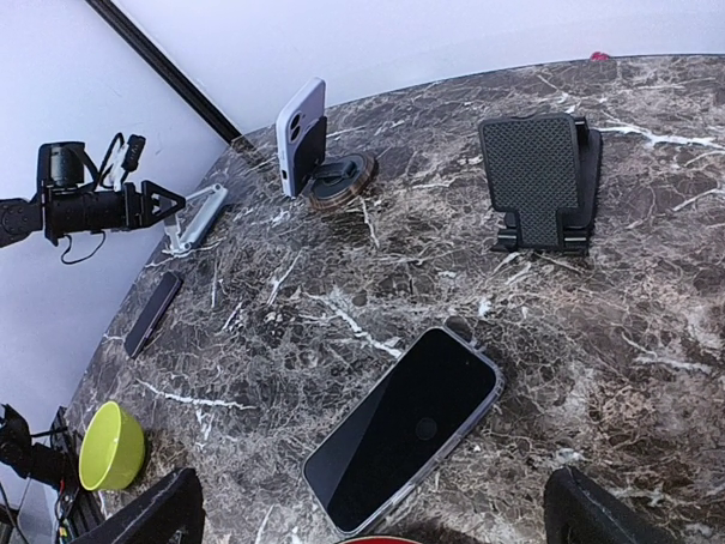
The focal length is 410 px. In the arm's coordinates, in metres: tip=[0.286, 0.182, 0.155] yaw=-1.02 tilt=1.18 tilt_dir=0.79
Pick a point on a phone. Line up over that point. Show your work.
Phone: at (440, 388)
Going straight down, the gripper lands at: (509, 526)
Error right in the picture ≈ -0.031 m
Error up in the picture ≈ 0.092 m
Picture right, in the arm's axes = (cos(yaw), sin(yaw)) = (cos(-1.02), sin(-1.02)) = (0.523, -0.852)
Picture up, in the arm's axes = (-sin(yaw), cos(yaw)) = (0.852, 0.523)
Move = error right × picture right + error up × picture up = -0.031 × (0.523, -0.852) + 0.092 × (0.852, 0.523) = (0.062, 0.075) m
Goal = tip + move = (0.286, 0.182) + (0.062, 0.075) = (0.348, 0.257) m
Distance to move = √(0.062² + 0.075²) = 0.097 m
Lined up before the move (within 0.02 m)? 0.097 ≥ 0.02, so no
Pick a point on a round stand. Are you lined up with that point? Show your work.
Round stand: at (333, 188)
Going straight down, the gripper lands at: (509, 526)
Error right in the picture ≈ -0.133 m
Error up in the picture ≈ 0.357 m
Picture right, in the arm's axes = (cos(yaw), sin(yaw)) = (cos(-1.02), sin(-1.02)) = (0.523, -0.852)
Picture up, in the arm's axes = (-sin(yaw), cos(yaw)) = (0.852, 0.523)
Move = error right × picture right + error up × picture up = -0.133 × (0.523, -0.852) + 0.357 × (0.852, 0.523) = (0.235, 0.300) m
Goal = tip + move = (0.286, 0.182) + (0.235, 0.300) = (0.521, 0.482) m
Distance to move = √(0.235² + 0.300²) = 0.381 m
Lined up (within 0.02 m)? 0.381 ≥ 0.02, so no
